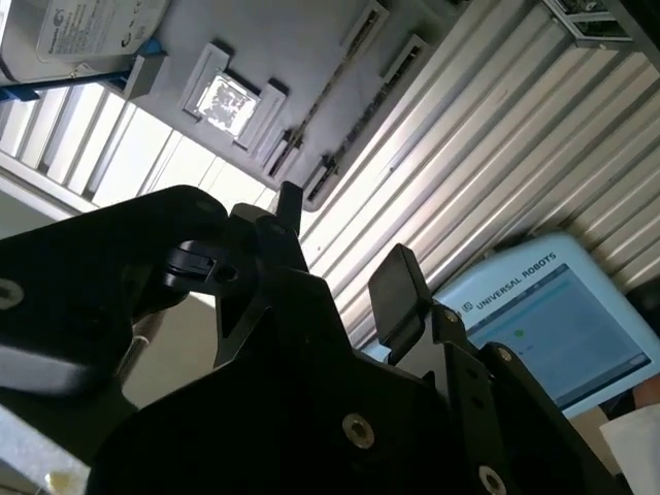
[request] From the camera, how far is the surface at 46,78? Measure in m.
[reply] About 0.203 metres
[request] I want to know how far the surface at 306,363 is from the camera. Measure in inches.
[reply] About 2.8 inches
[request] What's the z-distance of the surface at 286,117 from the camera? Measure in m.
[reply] About 0.314 metres
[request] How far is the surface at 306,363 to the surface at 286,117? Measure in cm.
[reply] About 27.2 centimetres
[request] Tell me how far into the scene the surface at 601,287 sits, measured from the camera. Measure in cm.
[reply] About 35.8 centimetres
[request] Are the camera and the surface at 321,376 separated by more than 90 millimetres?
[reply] No
